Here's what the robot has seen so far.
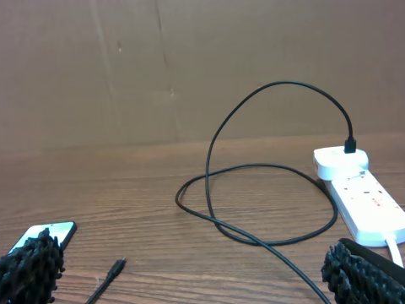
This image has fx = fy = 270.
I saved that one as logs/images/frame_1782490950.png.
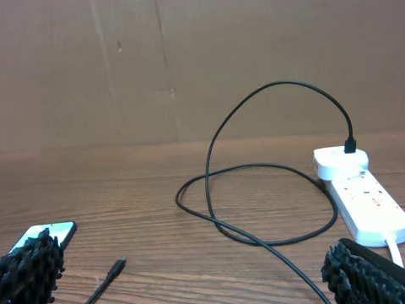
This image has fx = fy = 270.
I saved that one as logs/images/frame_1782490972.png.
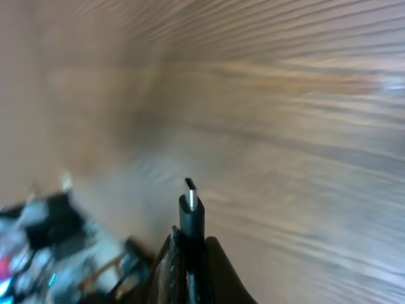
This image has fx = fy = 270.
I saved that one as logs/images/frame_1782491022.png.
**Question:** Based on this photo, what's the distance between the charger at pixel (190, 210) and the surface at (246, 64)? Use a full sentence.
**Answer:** The direct distance between the charger at pixel (190, 210) and the surface at (246, 64) works out to 222 millimeters.

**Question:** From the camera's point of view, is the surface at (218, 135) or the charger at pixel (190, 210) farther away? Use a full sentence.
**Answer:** When the charger at pixel (190, 210) and the surface at (218, 135) are compared by camera distance, the farther is the surface at (218, 135).

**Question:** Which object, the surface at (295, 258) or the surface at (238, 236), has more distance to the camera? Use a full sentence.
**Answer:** Between the surface at (238, 236) and the surface at (295, 258), the one that lies farther from the camera is the surface at (238, 236).

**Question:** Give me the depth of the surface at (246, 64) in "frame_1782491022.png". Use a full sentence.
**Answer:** The distance between the camera and the surface at (246, 64) in "frame_1782491022.png" comes out to 277 millimeters.

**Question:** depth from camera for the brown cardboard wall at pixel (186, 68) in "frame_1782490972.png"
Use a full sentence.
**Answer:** Relative to the camera, the brown cardboard wall at pixel (186, 68) in "frame_1782490972.png" sits at a depth of 584 millimeters.

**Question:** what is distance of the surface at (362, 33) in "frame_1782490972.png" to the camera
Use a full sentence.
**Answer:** The surface at (362, 33) in "frame_1782490972.png" is at a depth of 510 millimeters.

